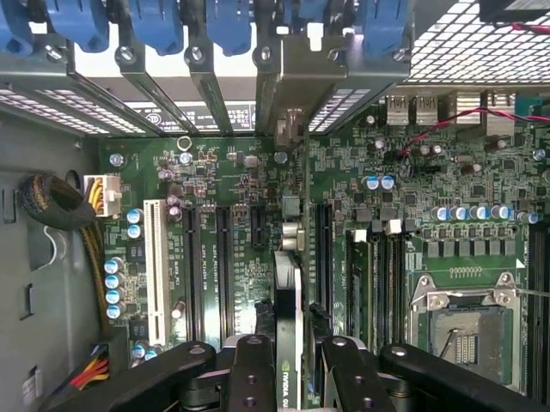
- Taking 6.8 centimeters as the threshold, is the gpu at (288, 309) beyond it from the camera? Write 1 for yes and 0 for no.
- 1
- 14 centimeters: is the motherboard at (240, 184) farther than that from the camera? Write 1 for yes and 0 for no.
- 1
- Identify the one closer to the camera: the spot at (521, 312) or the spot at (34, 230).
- The spot at (34, 230) is nearer.
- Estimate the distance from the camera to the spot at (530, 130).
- About 22.0 centimeters.
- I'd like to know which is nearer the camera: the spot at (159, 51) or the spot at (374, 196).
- I'd say the spot at (159, 51).
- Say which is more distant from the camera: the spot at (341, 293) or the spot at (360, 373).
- The spot at (341, 293) is more distant.
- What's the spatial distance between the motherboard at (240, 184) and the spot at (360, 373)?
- Around 14.3 centimeters, point to point.
